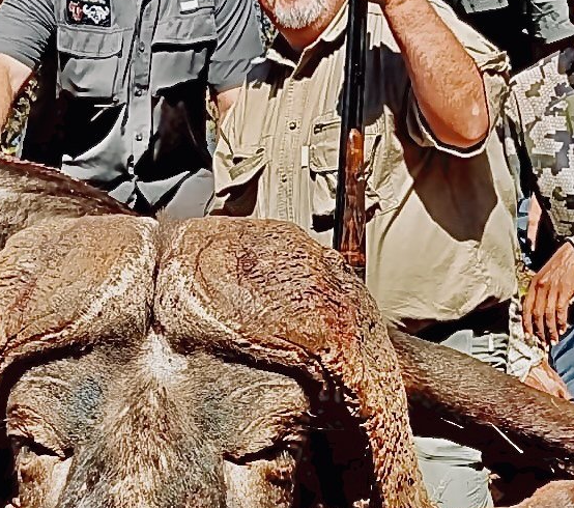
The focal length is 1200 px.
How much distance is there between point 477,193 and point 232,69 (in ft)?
6.43

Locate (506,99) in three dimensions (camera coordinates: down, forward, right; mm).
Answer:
(-603, 4737, 854)

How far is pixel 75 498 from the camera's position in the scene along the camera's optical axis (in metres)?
2.53

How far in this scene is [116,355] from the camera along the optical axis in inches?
108

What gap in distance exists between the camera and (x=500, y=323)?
4.67 metres

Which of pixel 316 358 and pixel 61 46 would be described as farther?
pixel 61 46

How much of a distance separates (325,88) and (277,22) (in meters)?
0.36

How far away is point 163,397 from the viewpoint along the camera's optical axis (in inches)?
105

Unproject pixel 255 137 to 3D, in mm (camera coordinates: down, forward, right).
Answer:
(-478, 4935, -131)

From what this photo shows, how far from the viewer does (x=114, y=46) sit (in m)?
5.94

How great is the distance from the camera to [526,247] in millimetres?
5303

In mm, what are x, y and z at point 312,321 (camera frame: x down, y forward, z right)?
(156, 2749, 58)

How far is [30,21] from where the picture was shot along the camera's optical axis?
19.1 ft

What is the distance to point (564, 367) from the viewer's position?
477 cm

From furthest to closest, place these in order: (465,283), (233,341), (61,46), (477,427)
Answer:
(61,46), (465,283), (477,427), (233,341)

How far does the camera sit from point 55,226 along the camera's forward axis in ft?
9.97

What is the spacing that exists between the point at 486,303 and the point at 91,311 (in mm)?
2122

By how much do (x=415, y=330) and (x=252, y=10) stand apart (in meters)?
2.32

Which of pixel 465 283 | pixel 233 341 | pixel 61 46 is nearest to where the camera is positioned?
pixel 233 341

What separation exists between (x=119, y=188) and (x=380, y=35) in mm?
1899

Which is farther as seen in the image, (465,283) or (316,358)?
(465,283)

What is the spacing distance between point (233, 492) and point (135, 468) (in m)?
0.27

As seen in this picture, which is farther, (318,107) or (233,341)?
(318,107)
